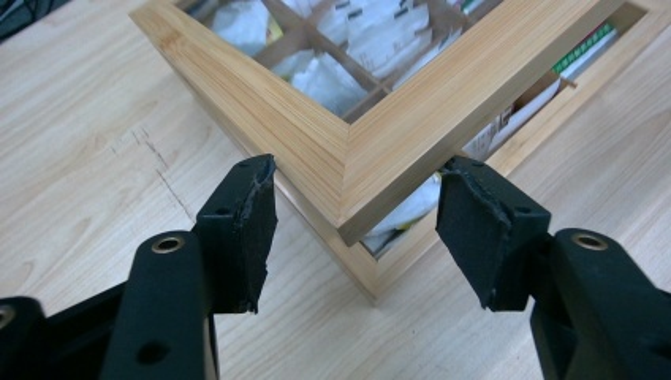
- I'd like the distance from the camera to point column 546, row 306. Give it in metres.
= 0.073
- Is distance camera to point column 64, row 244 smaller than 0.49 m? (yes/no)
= Yes
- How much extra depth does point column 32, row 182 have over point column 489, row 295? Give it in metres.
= 0.195
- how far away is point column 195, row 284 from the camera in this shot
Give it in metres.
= 0.062
